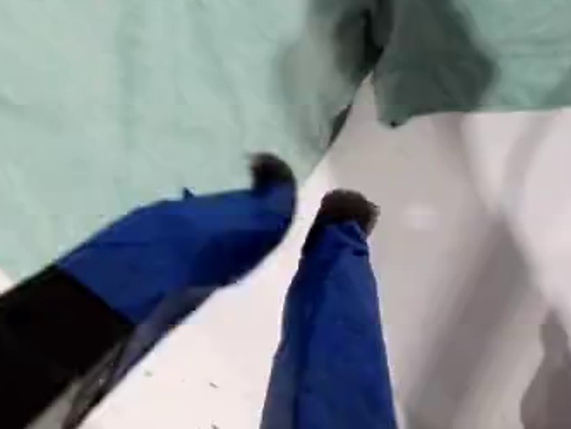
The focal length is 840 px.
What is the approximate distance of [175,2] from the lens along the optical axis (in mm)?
308

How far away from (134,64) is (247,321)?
4.31 inches

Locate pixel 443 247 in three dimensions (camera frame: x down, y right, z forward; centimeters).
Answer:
(1.2, 5.5, 29.4)

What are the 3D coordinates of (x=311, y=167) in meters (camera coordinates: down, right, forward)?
(-0.017, 0.009, 0.305)

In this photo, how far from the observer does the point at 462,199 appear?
0.287 metres

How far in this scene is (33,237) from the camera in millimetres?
369

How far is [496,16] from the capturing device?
26.7 centimetres

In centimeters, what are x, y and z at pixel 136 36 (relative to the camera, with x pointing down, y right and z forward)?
(-6.5, -5.5, 31.8)

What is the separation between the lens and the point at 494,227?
285 mm

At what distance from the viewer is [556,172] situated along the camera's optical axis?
0.273 m

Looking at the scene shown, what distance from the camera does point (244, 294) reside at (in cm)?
33.7

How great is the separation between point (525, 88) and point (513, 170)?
1.06 inches

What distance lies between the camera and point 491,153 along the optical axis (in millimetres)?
279

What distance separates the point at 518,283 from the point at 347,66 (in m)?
0.095

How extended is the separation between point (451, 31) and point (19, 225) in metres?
0.205

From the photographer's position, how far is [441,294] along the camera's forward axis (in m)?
0.299

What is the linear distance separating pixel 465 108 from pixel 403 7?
1.51 inches

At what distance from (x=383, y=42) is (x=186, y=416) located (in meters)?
0.185
